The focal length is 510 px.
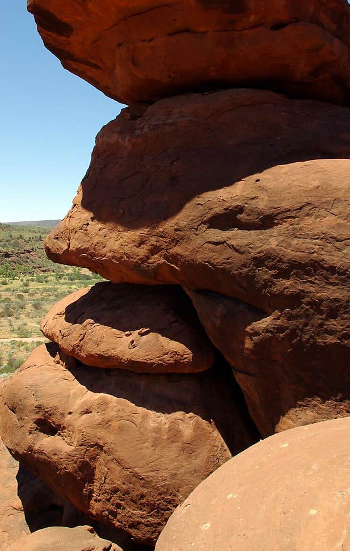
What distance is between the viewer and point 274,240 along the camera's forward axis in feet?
15.0

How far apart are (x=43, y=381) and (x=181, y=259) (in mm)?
2266

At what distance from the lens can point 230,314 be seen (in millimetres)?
4790

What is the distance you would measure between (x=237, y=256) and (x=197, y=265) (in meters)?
0.45

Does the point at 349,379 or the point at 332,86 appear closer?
the point at 349,379

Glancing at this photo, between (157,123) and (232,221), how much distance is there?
5.31 feet

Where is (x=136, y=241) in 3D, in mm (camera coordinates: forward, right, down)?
(5446, -412, -368)

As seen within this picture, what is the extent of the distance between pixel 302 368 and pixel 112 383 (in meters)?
2.08

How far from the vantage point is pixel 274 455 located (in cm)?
360

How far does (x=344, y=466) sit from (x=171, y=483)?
2.09 metres

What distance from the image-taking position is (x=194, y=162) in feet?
17.5

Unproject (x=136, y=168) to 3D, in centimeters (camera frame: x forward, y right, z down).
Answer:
(577, -43, -123)

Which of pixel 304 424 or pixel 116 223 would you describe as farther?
pixel 116 223

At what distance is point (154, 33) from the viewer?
561cm

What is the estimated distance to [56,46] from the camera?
21.2ft

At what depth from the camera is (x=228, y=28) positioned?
17.9 feet

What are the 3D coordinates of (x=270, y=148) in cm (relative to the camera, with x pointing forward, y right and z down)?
(517, 99, -130)

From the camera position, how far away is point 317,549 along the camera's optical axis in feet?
8.75

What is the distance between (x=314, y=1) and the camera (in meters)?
5.42

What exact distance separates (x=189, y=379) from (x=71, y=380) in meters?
1.42

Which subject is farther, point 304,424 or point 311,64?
point 311,64
